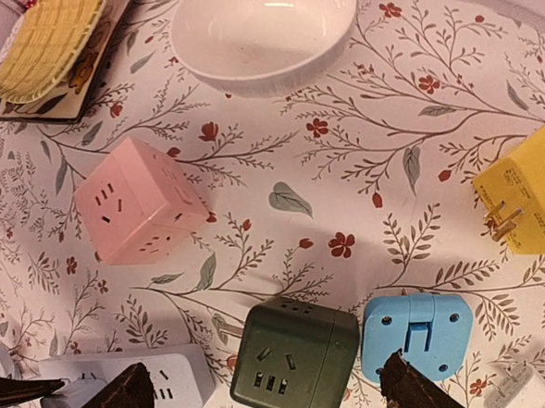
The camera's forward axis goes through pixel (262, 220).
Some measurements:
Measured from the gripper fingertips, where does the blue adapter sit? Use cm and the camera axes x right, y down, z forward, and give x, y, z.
(8.6, 1.2, 6.0)
